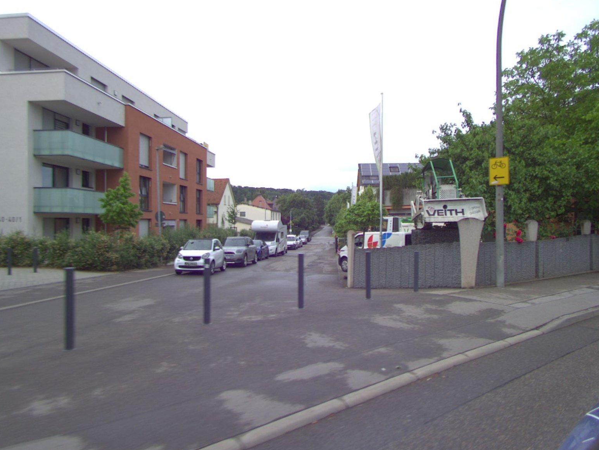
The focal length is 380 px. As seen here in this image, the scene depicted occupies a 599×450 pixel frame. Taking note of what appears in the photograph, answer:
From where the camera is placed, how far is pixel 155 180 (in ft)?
92.9

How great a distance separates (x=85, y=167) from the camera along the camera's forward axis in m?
23.7

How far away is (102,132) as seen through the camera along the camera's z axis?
24.7 m

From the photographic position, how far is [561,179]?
12.9m

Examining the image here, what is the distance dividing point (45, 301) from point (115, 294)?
162 cm

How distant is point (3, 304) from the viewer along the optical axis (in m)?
8.50

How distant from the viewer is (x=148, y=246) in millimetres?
17742

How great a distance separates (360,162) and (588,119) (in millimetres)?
54572

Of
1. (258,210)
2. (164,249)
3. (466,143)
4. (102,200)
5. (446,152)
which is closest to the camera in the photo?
(466,143)

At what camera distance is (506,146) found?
14.3 m

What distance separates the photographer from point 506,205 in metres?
12.3

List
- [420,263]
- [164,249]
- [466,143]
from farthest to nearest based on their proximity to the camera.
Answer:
[164,249] → [466,143] → [420,263]

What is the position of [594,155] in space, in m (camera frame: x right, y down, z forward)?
(10.37, -2.34, 13.81)

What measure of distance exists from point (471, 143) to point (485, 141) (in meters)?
0.61

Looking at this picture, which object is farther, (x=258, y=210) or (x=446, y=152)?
(x=258, y=210)

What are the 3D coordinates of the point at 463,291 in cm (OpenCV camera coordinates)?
(348, 134, 826)

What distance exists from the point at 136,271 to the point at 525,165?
610 inches

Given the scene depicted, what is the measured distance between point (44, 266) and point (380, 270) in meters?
14.6

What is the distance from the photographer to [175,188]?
105 ft

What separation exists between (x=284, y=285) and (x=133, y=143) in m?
17.7

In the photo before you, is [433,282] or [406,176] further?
[406,176]

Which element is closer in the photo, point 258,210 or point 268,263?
point 268,263

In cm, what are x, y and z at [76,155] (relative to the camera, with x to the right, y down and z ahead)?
(-1188, -356, 2016)
